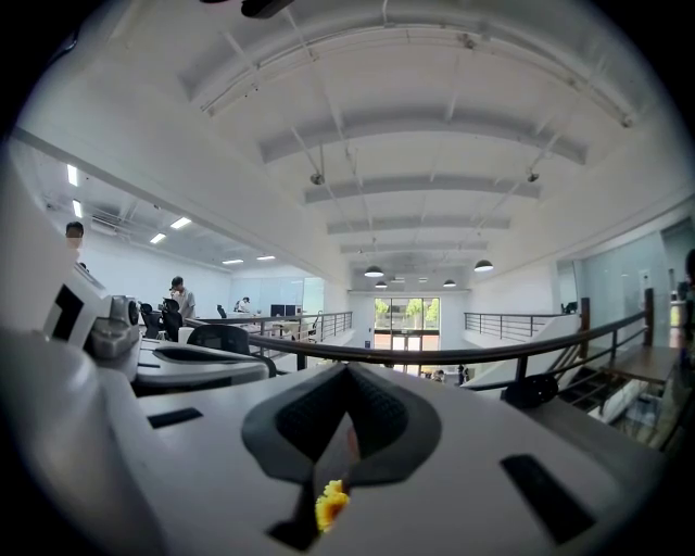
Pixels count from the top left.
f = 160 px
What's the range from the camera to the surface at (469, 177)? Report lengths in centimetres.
273.6 centimetres
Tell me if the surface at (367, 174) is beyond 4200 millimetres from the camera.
nope
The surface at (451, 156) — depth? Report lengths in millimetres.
2376 millimetres
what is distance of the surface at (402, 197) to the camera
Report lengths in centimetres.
359.4 centimetres
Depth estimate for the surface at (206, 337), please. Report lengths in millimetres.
601 millimetres
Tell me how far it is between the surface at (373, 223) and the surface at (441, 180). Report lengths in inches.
86.5 inches
